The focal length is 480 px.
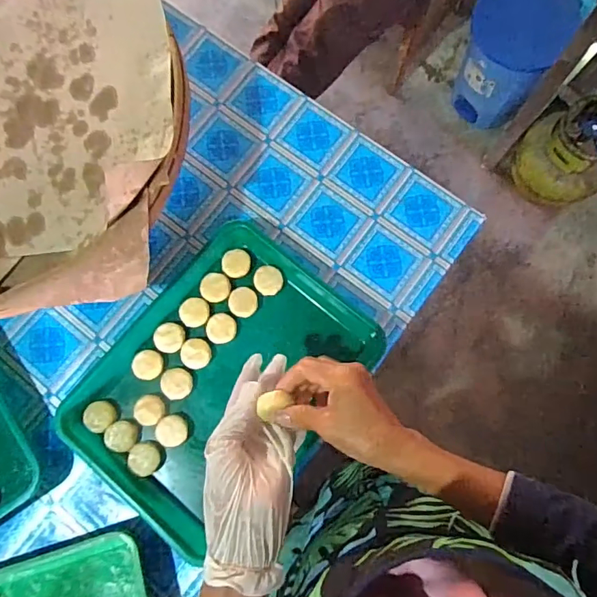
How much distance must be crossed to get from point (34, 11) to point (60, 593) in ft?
2.441

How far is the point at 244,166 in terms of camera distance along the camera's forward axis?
0.711 metres

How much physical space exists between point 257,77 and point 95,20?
0.760 feet

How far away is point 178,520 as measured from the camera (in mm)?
611

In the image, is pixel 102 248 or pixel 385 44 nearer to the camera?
pixel 102 248

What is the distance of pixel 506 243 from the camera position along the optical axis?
4.625 ft

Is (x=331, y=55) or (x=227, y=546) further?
(x=331, y=55)

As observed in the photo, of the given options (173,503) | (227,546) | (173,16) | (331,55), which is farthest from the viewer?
(331,55)

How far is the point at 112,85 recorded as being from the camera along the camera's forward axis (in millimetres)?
590

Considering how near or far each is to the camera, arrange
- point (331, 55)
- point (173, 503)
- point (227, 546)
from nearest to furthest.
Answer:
point (227, 546)
point (173, 503)
point (331, 55)

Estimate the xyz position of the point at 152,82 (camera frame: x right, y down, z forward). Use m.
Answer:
(-0.174, -0.257, 0.567)

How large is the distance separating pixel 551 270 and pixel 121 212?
1.265 meters

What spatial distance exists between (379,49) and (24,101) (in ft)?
3.935

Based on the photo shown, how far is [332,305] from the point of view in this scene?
0.651 metres

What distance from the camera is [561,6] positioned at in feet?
4.030

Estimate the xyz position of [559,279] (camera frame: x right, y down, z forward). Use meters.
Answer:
(0.763, -0.055, 1.382)

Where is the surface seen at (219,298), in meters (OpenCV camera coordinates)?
(-0.108, 0.000, 0.656)

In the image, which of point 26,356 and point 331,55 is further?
point 331,55

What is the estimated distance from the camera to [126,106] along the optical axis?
579 millimetres

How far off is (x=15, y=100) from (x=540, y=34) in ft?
4.205

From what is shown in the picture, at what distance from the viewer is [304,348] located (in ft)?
2.115

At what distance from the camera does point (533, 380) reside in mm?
1320

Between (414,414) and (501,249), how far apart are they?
0.542m
